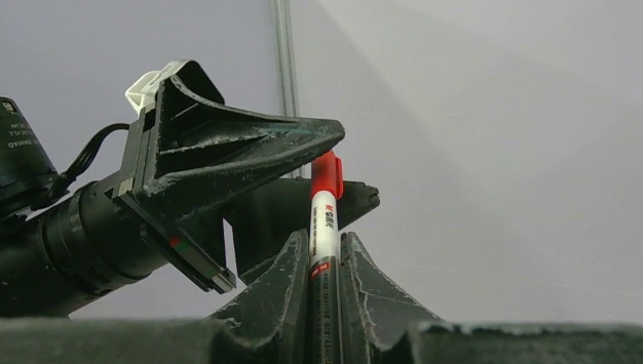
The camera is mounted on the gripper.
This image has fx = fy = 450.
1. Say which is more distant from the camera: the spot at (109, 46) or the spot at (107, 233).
the spot at (109, 46)
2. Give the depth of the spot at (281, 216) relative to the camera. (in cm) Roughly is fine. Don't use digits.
twenty-two centimetres
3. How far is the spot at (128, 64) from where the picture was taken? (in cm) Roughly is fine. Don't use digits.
seventy-five centimetres
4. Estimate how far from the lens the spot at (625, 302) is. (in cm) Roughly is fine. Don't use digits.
sixty-four centimetres
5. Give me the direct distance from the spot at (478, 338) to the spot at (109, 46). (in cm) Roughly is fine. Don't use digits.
eighty-two centimetres
